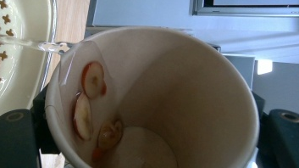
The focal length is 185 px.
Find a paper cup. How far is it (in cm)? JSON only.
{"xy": [181, 92], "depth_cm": 10.6}
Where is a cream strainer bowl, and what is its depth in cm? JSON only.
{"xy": [24, 49], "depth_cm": 15.5}
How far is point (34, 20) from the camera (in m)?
0.154
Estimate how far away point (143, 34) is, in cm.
9.5
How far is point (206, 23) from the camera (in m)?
1.385
